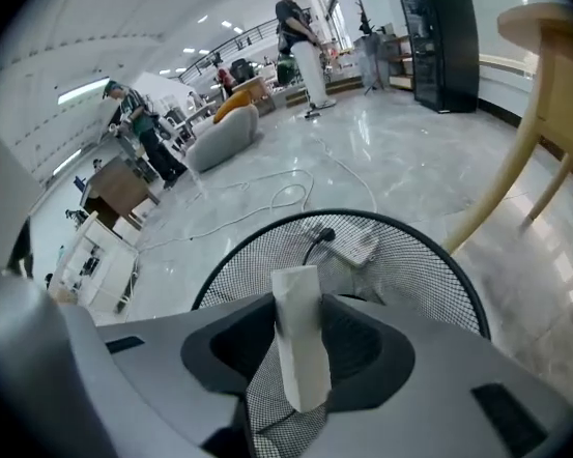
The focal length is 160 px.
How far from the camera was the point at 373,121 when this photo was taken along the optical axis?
0.83 m

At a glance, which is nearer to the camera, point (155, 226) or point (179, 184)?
point (155, 226)

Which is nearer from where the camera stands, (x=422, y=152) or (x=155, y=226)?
(x=422, y=152)

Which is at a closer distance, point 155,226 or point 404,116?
point 404,116

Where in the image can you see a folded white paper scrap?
[303,369]

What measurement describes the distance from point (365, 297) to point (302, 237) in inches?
9.68

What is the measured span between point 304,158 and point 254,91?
279.7 centimetres

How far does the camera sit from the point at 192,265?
0.62m

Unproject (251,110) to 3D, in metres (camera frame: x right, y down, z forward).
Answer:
(-0.347, -1.095, 1.222)

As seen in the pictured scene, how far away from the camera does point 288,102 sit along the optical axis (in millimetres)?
2306

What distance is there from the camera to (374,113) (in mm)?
922

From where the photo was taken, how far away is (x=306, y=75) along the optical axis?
4.120 ft

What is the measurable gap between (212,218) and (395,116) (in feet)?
4.44

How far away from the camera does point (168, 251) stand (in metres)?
0.79

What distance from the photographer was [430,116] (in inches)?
25.35

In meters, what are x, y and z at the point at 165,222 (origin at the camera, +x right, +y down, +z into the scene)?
(-0.967, -0.042, 1.091)

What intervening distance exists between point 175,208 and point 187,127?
11.116ft

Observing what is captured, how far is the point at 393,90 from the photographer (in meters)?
1.28
